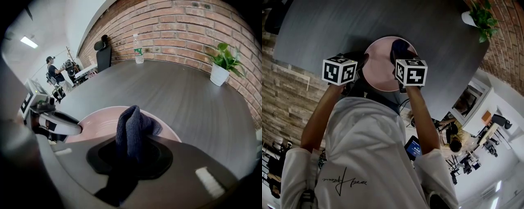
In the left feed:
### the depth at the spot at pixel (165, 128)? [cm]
10.5 cm or so.

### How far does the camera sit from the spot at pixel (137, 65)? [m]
Looks like 0.423 m.

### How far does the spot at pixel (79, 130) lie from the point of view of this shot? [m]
The depth is 0.114 m.

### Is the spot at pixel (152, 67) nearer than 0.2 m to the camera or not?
No

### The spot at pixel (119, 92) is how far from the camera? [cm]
The camera is 23.6 cm from the spot at pixel (119, 92).

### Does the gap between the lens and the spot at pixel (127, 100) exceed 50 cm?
No

